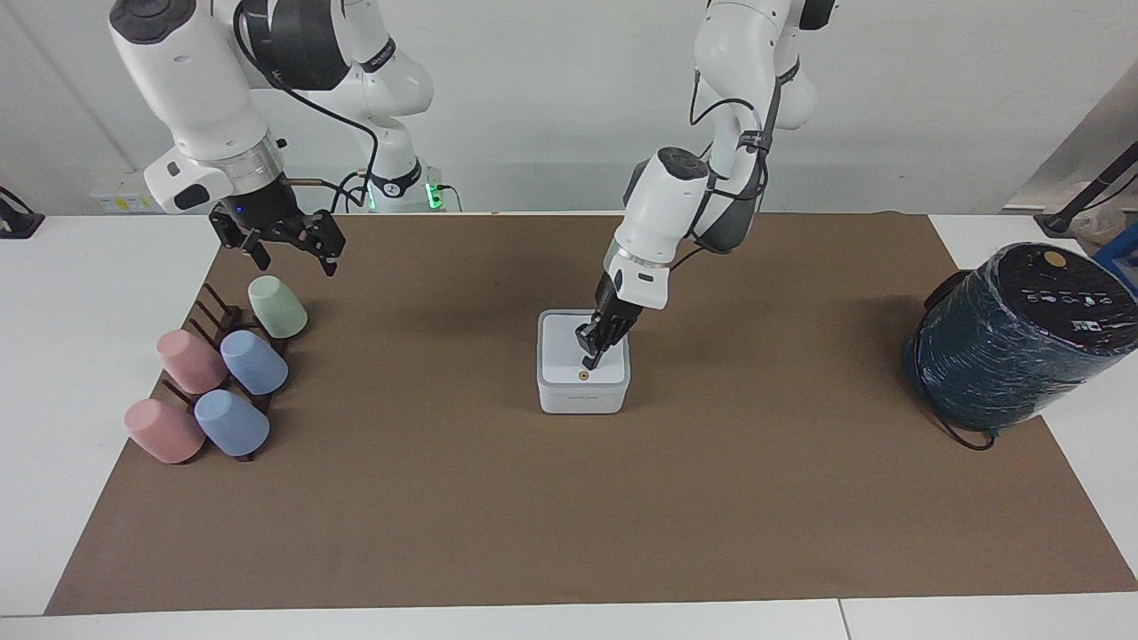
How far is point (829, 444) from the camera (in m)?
0.932
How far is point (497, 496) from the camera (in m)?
0.871
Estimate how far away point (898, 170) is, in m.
1.995
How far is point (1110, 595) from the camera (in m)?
0.813
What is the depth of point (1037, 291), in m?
0.810
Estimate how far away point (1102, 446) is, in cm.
95.3
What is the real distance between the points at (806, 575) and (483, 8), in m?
1.504
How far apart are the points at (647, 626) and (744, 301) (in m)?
0.628
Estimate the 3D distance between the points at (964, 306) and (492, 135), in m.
1.410
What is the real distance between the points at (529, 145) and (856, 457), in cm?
137.9
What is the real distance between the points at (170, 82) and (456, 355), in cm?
62.7
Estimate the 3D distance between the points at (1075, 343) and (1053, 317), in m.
0.043
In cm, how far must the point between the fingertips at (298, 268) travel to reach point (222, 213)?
11.3
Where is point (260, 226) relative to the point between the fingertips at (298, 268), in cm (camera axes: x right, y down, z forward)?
1.5, -3.6, -11.8
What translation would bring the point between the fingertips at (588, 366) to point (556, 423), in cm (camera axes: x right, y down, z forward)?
-5.1, 10.5, 7.2
